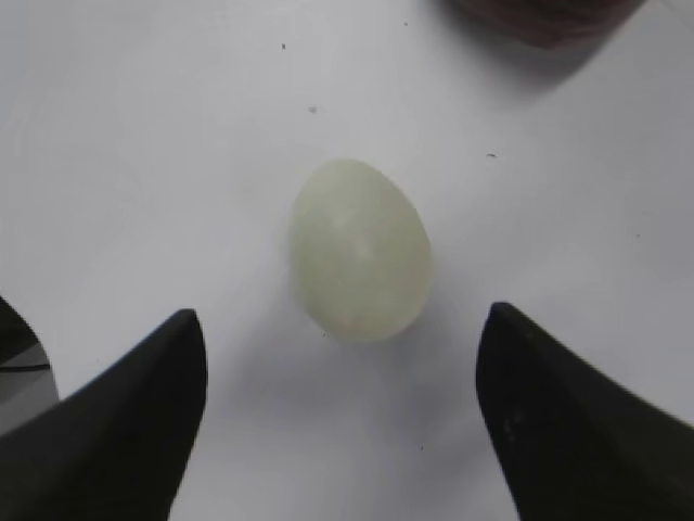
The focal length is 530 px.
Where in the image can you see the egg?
[360, 250]

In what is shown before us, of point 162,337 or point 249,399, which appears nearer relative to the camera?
point 162,337

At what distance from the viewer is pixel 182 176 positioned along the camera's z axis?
181 mm

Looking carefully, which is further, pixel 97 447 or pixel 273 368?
pixel 273 368

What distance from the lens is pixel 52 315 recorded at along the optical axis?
0.641ft

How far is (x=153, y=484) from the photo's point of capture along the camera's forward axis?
0.091 metres

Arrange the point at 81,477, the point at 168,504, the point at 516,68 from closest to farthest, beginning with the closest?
the point at 81,477
the point at 168,504
the point at 516,68

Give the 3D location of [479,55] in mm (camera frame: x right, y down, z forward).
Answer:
(41, -59, 169)

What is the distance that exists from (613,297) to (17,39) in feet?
0.711

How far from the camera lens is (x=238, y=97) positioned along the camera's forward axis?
0.175 m

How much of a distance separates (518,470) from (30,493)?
8.1cm

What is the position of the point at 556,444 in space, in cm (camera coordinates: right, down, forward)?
(3.3, 3.3, 8.6)

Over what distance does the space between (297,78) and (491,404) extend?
0.382 ft

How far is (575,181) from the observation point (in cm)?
17.6

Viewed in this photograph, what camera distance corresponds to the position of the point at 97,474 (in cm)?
6.9

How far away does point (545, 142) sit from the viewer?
17.4 cm

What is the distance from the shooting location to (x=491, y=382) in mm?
113
